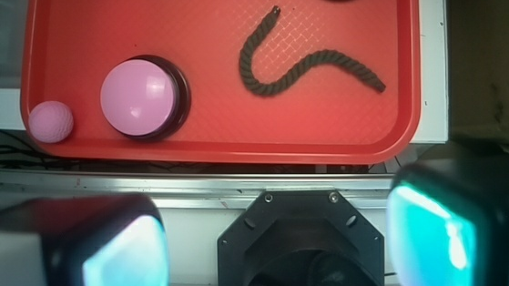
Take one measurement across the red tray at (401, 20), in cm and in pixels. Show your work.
Real size ≈ 40.5 cm
Edges: (26, 24), (418, 24)
Size in pixels = 418 - 26 = 392 px
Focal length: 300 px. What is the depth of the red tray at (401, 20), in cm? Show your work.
Distance = focal length · real size / size in pixels = 300 · 40.5 / 392 = 31.0 cm
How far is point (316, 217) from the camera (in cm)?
26.8
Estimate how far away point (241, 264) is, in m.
0.26
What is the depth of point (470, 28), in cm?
31.7
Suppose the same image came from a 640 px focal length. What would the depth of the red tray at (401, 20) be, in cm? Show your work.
Distance = focal length · real size / size in pixels = 640 · 40.5 / 392 = 66.1 cm
